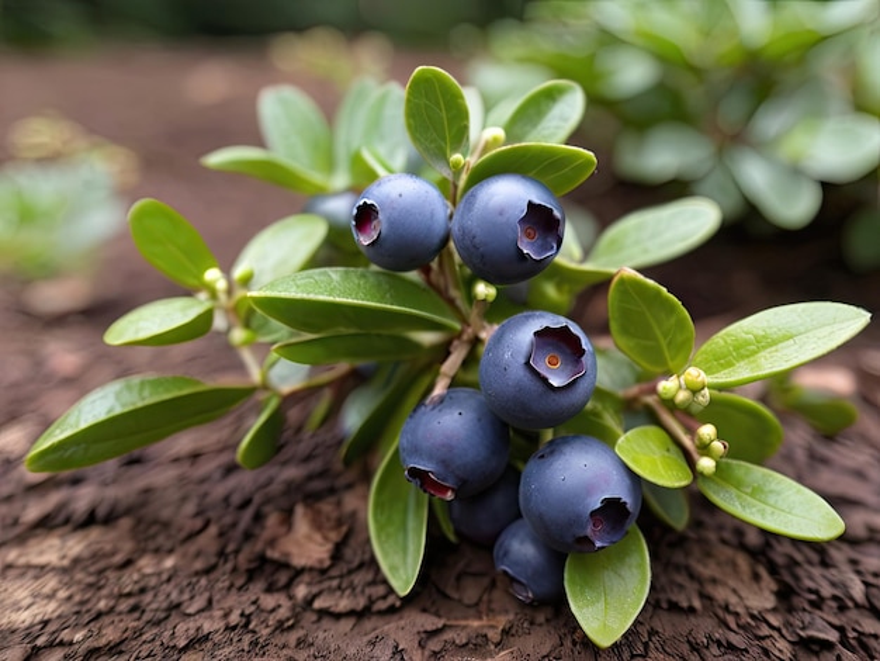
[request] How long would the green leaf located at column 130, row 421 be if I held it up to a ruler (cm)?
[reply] 2.9
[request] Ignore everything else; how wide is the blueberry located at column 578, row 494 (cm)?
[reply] 1.4
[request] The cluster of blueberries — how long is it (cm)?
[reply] 4.9
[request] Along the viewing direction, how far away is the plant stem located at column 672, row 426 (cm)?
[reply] 14.0
